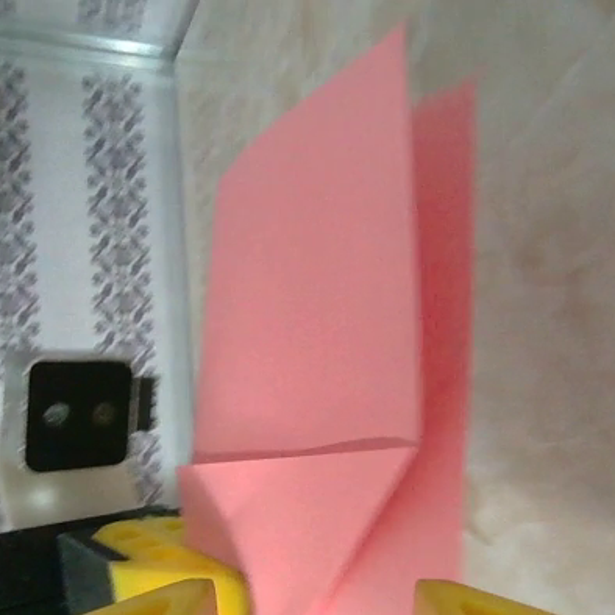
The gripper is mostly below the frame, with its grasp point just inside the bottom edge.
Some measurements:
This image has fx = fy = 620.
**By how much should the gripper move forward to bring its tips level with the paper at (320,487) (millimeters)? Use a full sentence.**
Along where the gripper points, the separation between its tips and the paper at (320,487) is 55 millimeters.

